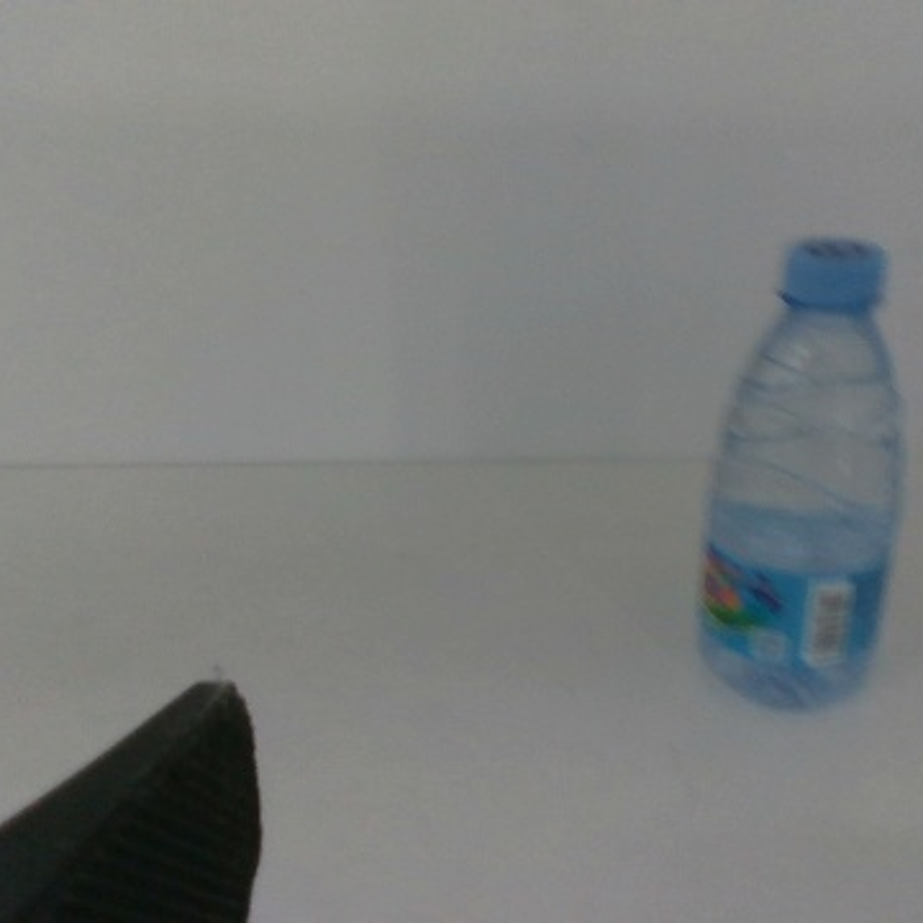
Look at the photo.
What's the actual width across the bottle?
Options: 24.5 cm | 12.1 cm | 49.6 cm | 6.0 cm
6.0 cm
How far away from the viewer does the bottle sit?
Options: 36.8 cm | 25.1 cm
36.8 cm
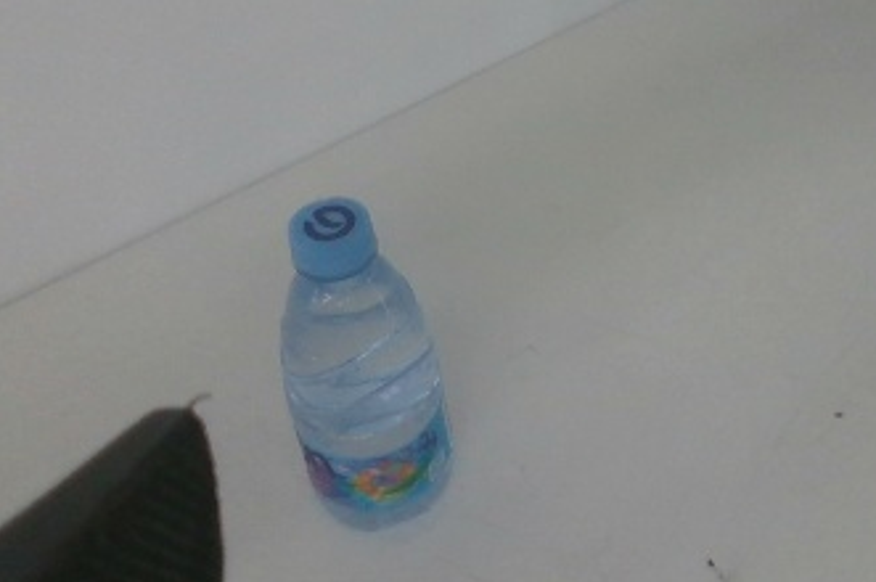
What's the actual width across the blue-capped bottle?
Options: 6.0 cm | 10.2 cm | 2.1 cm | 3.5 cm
6.0 cm
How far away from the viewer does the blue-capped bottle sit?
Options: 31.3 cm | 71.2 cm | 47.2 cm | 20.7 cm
47.2 cm
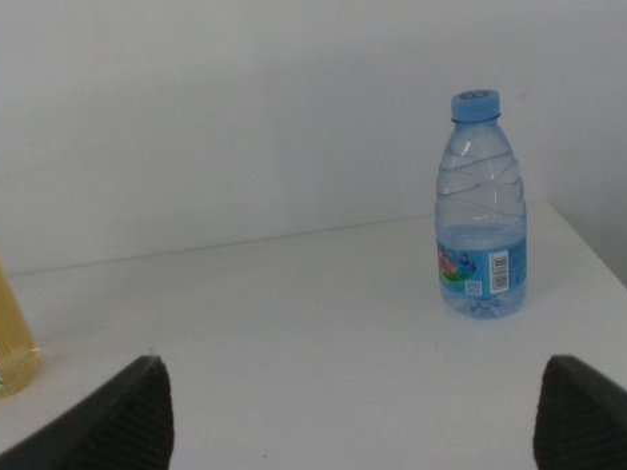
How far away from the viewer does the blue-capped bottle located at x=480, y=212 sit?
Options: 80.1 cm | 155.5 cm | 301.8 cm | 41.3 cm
41.3 cm
